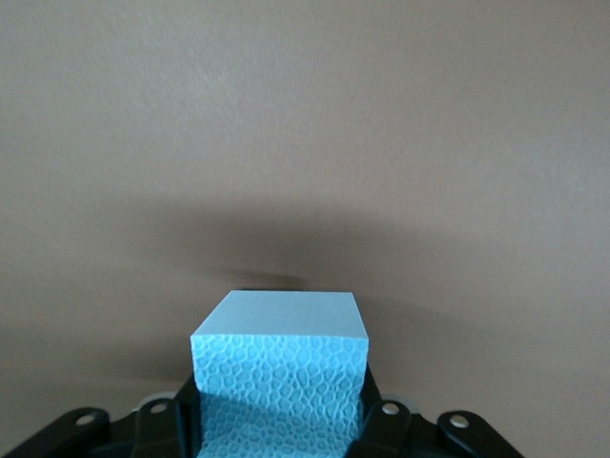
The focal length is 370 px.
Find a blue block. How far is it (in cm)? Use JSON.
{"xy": [280, 355], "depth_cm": 12.6}
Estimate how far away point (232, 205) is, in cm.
19.5
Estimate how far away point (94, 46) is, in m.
0.173
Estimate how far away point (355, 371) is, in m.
0.128
